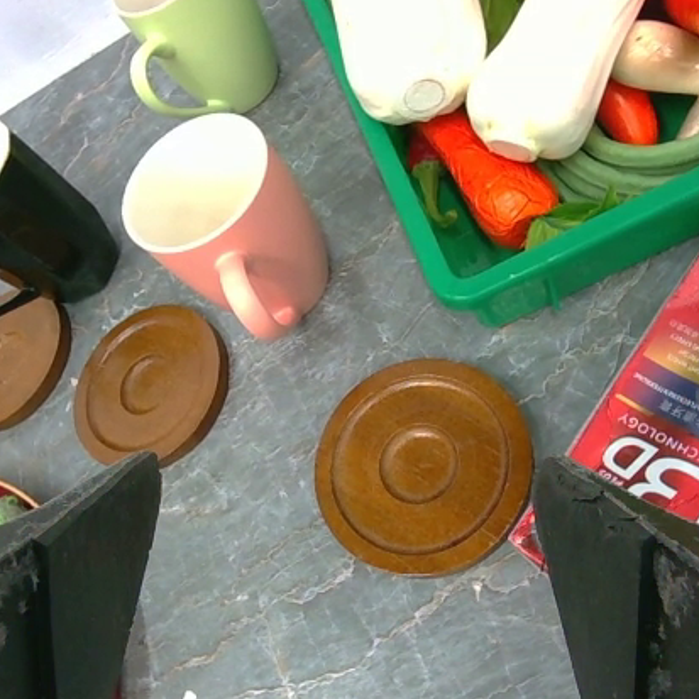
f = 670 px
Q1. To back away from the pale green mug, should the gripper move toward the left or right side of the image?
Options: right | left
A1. right

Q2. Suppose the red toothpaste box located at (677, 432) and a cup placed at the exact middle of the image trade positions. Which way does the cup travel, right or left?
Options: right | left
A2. right

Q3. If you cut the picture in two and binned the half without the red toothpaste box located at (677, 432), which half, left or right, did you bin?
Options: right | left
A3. left

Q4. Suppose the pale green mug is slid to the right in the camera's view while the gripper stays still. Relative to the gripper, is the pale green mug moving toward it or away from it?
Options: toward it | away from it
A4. toward it

